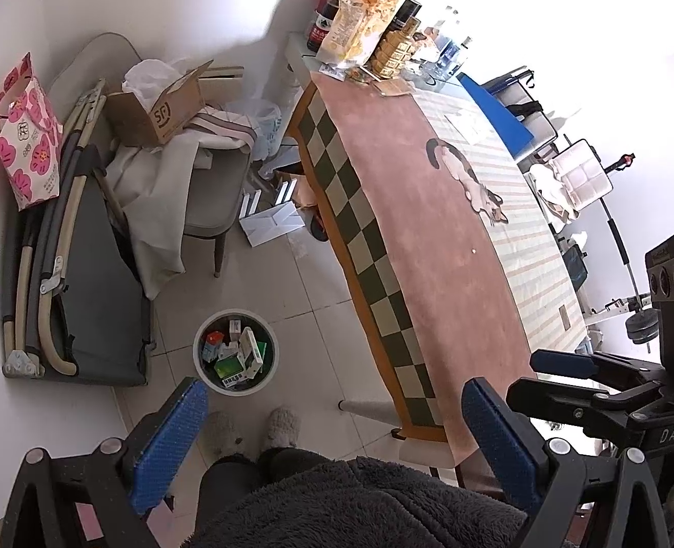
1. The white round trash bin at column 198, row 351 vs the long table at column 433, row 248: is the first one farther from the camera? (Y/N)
Y
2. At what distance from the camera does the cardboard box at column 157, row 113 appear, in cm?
around 54.7 centimetres
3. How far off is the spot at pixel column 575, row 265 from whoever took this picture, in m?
around 1.821 metres
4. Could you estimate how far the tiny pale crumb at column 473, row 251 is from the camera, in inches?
around 26.3 inches
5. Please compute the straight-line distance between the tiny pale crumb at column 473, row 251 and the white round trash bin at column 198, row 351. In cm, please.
around 74.5 centimetres
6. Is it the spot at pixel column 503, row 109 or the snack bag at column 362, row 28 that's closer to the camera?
the snack bag at column 362, row 28
